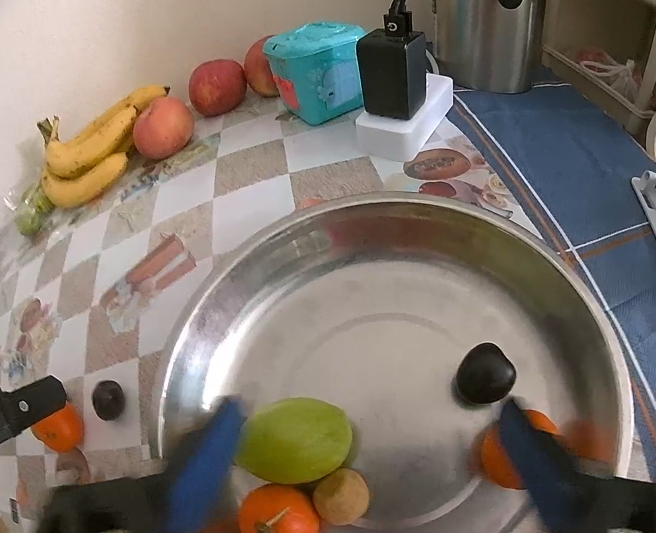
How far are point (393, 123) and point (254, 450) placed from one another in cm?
23.3

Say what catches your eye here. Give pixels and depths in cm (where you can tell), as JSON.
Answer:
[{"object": "green fruit", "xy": [295, 440], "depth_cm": 12.2}, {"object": "metal bowl", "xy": [396, 215], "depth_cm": 18.7}, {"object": "small tan fruit", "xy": [341, 496], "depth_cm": 11.5}, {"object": "dark plum", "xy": [485, 381], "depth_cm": 13.2}, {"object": "kettle", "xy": [484, 7]}]

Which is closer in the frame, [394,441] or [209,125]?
[394,441]

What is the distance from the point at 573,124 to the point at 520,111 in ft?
0.196

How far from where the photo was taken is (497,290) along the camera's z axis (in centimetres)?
16.8

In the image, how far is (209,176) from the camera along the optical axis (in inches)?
11.48

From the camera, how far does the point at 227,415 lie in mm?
92

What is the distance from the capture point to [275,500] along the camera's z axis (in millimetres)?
115

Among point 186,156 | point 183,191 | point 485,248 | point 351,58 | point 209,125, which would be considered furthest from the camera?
point 209,125

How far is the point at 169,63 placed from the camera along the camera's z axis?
371 mm

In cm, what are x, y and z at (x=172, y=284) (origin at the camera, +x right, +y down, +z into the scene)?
(-11.5, 1.1, 22.9)

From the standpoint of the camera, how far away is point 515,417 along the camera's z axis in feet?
0.263

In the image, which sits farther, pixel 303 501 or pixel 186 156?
pixel 186 156

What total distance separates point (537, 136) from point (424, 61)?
0.418 ft

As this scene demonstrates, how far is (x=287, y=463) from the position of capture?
0.391ft

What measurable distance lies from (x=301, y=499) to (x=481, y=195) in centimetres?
21.7

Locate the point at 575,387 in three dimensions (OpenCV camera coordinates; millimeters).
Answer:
(121, 57, 124)

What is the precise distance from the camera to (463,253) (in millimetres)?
178
